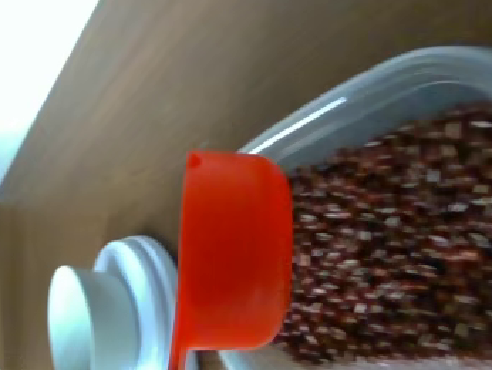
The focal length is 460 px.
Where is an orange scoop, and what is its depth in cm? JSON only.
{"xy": [235, 215], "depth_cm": 10.9}
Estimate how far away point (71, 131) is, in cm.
63.3
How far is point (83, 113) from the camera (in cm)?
59.7
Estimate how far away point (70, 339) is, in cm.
45.4
